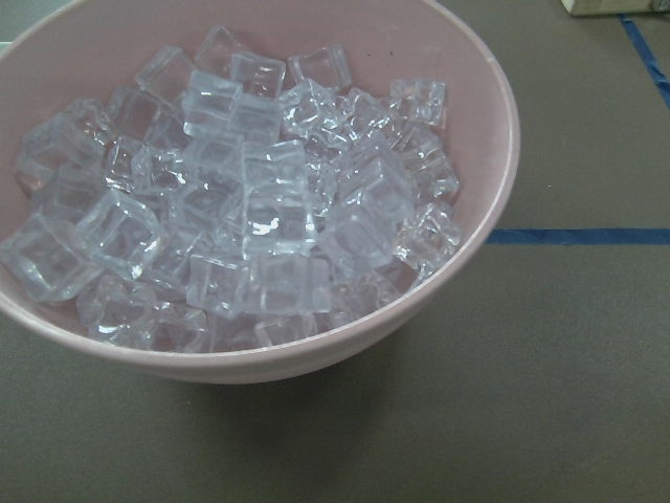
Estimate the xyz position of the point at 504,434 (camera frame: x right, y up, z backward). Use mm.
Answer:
(72, -76, -207)

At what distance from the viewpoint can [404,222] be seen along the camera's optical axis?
19.1 cm

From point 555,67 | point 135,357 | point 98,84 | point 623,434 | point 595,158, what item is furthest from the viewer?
point 555,67

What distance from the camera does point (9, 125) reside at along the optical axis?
195 mm

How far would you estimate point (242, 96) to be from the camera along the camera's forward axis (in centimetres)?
23.2

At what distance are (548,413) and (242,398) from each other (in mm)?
133

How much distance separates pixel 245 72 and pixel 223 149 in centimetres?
5.2

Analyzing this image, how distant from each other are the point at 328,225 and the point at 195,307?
5.9 cm

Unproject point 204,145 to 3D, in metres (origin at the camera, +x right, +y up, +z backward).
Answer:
(-0.058, 0.048, -0.216)

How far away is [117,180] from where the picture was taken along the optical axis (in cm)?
20.2

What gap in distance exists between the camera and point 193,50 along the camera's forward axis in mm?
246

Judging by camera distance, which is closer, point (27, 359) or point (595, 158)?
point (27, 359)

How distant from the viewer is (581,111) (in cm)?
31.5

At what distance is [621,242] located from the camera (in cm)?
26.0

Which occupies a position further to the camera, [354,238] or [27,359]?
[27,359]

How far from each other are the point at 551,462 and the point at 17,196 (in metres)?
0.24

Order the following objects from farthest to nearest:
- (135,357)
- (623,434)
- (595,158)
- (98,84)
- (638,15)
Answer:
(638,15), (595,158), (98,84), (623,434), (135,357)

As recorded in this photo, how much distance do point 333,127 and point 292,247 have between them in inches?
2.91

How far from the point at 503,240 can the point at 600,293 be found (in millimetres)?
54

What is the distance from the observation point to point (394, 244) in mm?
183

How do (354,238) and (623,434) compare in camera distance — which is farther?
(623,434)

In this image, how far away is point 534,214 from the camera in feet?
0.89

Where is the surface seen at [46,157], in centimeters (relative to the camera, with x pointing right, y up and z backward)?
(-11.3, 3.8, -19.1)
